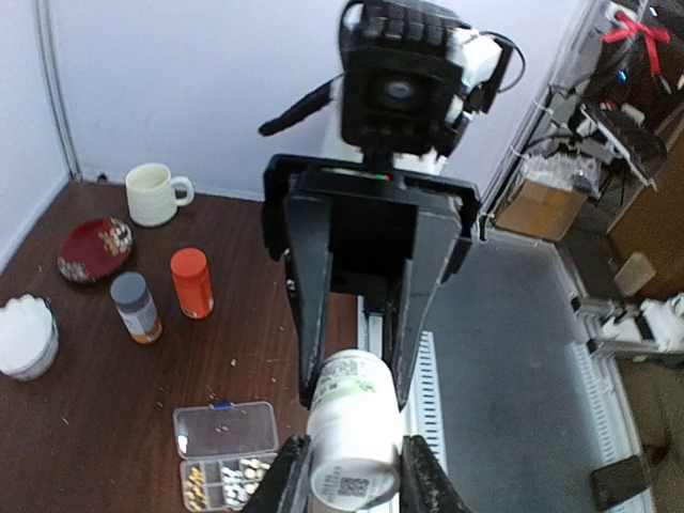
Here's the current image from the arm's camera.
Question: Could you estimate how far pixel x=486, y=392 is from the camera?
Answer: ~21.1 inches

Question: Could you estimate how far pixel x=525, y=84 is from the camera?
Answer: ~22.7 inches

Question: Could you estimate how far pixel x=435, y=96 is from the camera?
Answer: ~3.8 inches

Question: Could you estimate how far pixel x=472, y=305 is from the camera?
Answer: ~25.9 inches

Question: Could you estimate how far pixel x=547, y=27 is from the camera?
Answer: ~19.1 inches

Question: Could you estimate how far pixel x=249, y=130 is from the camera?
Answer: ~26.6 inches

